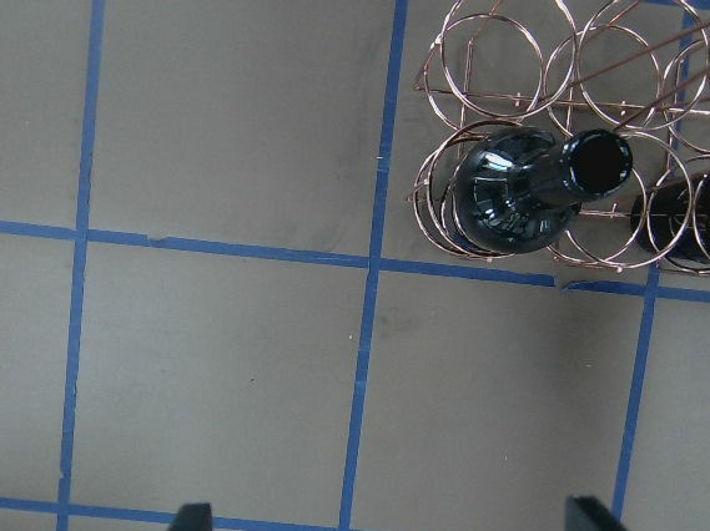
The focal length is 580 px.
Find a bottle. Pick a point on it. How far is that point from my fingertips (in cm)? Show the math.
Where the fingertips would meet: at (385, 511), depth ~ 16.0 cm
Bottle: at (523, 183), depth ~ 28.4 cm
Ahead = object depth - fingertip depth = 28.4 - 16.0 = 12.4 cm
Right of the fingertips ~ 7.6 cm
Down from the fingertips ~ -11.5 cm
Total distance = sqrt(ahead**2 + right**2 + down**2) = sqrt(12.4**2 + 7.6**2 + (-11.5)**2) = 18.5 cm
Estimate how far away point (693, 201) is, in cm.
37.3
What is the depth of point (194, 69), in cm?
46.8
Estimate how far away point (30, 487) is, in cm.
50.0
